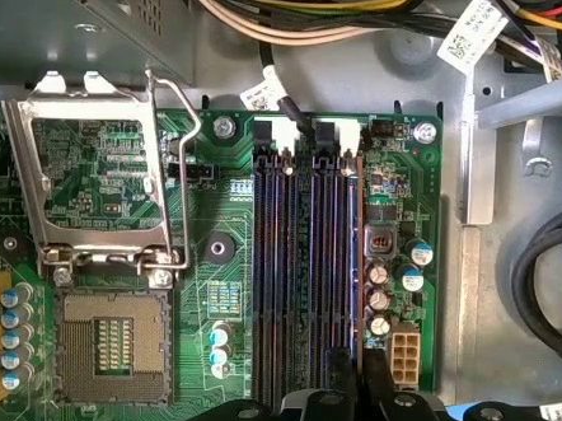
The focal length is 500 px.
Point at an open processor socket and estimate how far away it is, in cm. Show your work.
Position in the image: (106, 335)
Opposite edges: (57, 347), (171, 347)
Apparent span = 171 − 57 = 114 px
Real span ≈ 4.1 cm
Depth = focal length × real span ÷ apparent span = 500 × 4.1 ÷ 114 = 18.0 cm
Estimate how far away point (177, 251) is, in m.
0.178
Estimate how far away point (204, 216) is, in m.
0.181
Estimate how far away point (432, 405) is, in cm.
11.9
